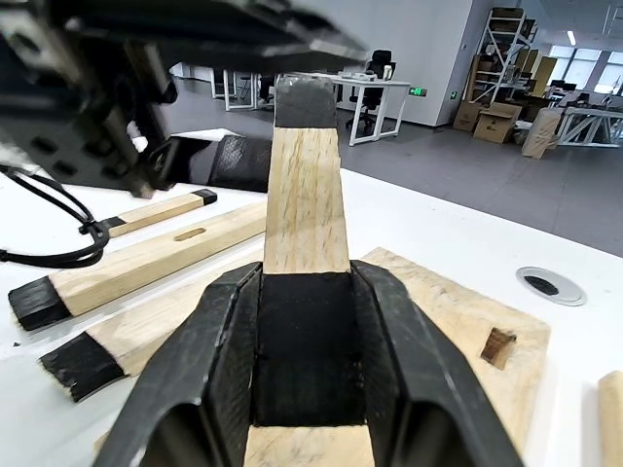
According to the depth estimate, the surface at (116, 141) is 0.100 m from the camera.
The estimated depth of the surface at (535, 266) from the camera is 0.320 m.
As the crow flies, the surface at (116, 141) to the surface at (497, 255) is 0.365 m.
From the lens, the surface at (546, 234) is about 0.382 m away.
